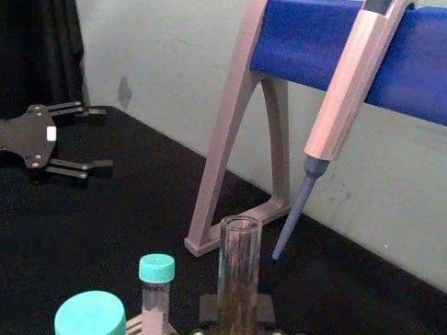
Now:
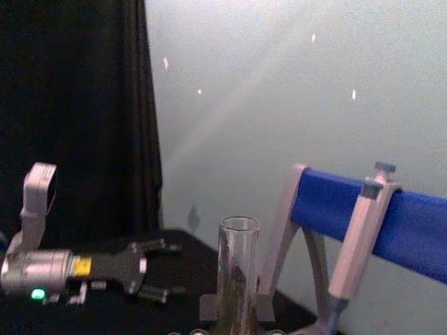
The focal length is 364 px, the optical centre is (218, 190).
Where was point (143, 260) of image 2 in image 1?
[50, 128]
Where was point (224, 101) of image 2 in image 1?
out of view
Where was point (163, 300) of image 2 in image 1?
[82, 176]
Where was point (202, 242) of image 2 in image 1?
[138, 119]
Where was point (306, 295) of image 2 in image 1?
[259, 168]
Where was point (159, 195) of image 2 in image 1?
[81, 67]
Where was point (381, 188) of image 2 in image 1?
out of view
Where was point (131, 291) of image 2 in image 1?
[35, 166]
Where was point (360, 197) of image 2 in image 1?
[361, 12]
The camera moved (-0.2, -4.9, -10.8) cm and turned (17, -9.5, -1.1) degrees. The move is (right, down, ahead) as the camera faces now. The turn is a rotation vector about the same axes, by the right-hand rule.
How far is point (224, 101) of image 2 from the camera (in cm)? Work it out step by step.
In image 1: out of view, so can't triangulate
Estimated depth ~ 77.7 cm
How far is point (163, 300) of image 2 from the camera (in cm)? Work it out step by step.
In image 1: (82, 176)
Lens distortion: small
With the camera's turn undone = (82, 176) rotated by (-17, 9.5, 1.1) degrees = (144, 282)
Disparity in x = 144 - 163 = -19 px
Pixels from centre = 144 - 218 = -74 px
Depth = (focal length * move right - pixels from centre * move ahead) / disparity = (364 * (-0.2) - (-74) * (-10.8)) / (-19) = (-72.8 - 799.2) / (-19) = -872 / (-19) = 45.9 cm
